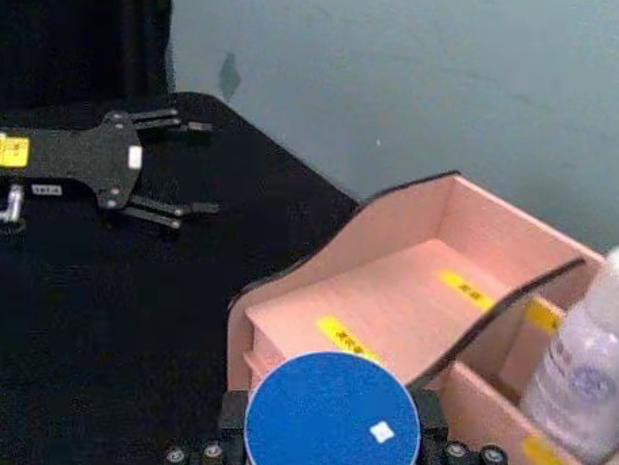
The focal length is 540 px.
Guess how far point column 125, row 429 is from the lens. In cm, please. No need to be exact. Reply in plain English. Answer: Its depth is about 34 cm.
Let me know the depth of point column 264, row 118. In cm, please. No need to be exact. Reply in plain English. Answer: Its depth is about 76 cm.
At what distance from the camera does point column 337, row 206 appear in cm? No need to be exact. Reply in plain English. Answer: Somewhere near 61 cm.
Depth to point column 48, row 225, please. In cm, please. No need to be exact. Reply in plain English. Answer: The camera is 52 cm from point column 48, row 225.
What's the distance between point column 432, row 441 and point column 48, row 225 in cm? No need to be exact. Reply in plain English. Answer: Best guess: 48 cm.
